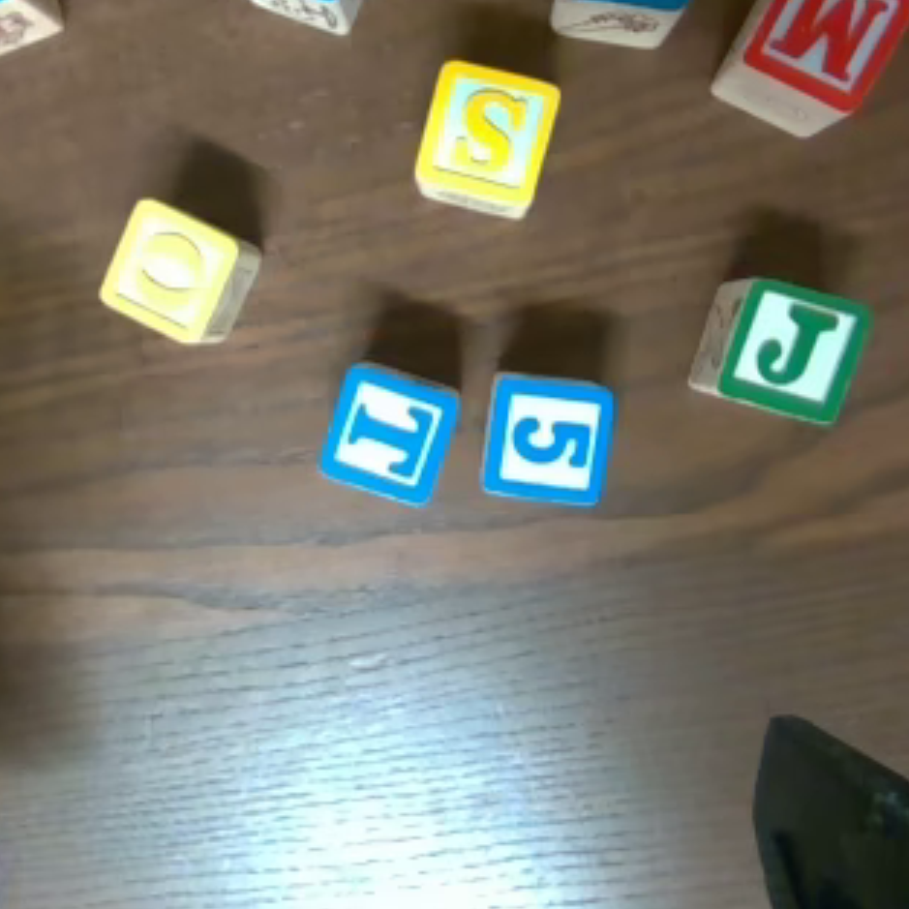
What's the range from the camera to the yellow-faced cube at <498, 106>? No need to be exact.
about 9 in
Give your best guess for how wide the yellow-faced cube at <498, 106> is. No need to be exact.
about 1 in
